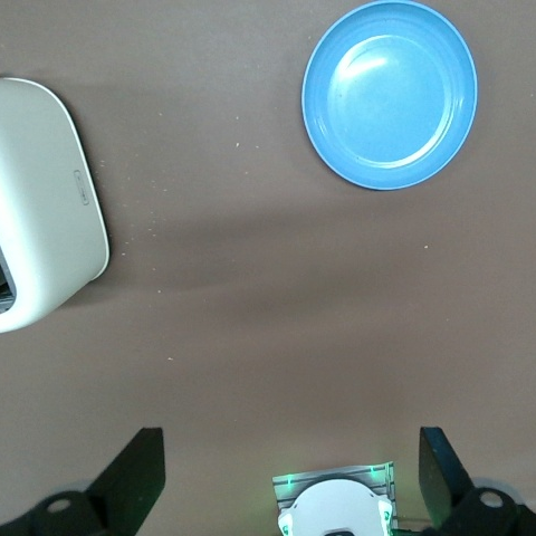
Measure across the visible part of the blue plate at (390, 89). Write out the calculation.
Actual size ≈ 19.6 cm
Edges: (303, 94), (476, 94)
Size in the image = 476 − 303 = 173 px
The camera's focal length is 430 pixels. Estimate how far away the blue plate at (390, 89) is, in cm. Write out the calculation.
Depth = focal length × actual size / size in the image = 430 × 19.6 / 173 = 48.7 cm
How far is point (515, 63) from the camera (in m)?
0.498
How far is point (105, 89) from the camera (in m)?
0.472
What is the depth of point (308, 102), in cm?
47.7
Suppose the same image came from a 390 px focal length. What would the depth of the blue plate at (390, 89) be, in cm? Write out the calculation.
Depth = focal length × actual size / size in the image = 390 × 19.6 / 173 = 44.2 cm
